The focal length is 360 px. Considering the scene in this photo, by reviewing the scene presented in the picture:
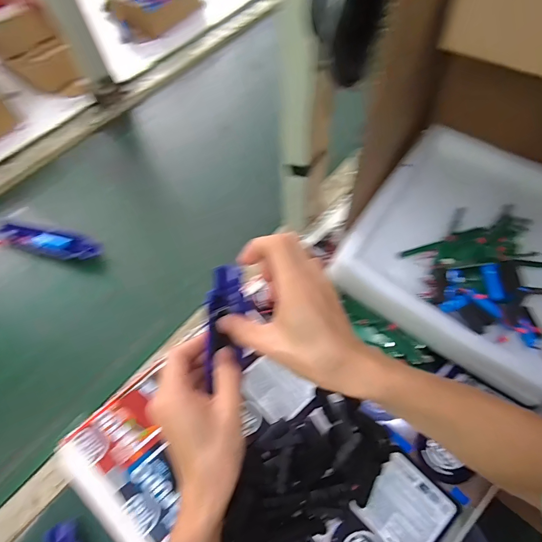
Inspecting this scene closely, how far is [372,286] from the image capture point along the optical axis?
41.8cm

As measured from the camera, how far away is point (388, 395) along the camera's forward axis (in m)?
0.273

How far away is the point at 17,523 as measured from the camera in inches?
14.81

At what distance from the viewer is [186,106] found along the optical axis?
0.754 m

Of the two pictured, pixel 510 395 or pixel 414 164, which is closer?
pixel 510 395

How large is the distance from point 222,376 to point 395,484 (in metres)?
0.235

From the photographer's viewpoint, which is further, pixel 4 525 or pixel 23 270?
pixel 23 270

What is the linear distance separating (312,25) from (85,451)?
18.48 inches

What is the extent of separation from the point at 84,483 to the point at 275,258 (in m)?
0.337

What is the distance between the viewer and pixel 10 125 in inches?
27.10

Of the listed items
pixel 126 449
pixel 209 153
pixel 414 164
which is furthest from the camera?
pixel 209 153

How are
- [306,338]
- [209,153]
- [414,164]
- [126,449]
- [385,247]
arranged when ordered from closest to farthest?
[306,338] < [126,449] < [385,247] < [414,164] < [209,153]

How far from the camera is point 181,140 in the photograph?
737 mm

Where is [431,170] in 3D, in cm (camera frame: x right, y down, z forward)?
(24.5, -14.7, 55.2)

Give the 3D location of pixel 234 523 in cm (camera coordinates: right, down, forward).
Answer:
(-3.6, 25.3, 33.4)

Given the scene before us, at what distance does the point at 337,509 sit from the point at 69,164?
690 millimetres

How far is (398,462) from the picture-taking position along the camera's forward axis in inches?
14.58

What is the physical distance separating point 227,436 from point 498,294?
1.156ft

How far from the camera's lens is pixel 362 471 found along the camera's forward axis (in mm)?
357

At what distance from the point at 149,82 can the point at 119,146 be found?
147 millimetres

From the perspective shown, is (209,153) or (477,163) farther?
(209,153)

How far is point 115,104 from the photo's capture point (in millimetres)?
743

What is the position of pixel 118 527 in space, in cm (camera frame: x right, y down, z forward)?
(-16.1, 27.4, 36.4)
